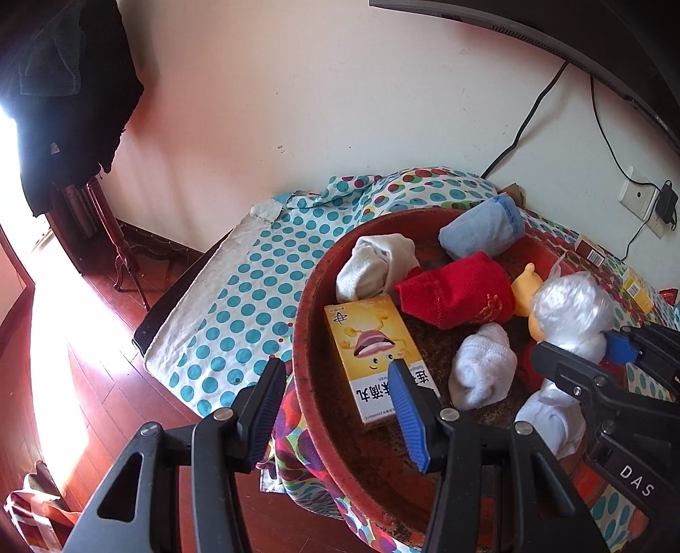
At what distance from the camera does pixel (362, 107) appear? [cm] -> 39.9
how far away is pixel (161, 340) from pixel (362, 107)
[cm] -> 54.7
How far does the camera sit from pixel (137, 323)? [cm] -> 91.2
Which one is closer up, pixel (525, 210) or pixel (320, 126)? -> pixel (525, 210)
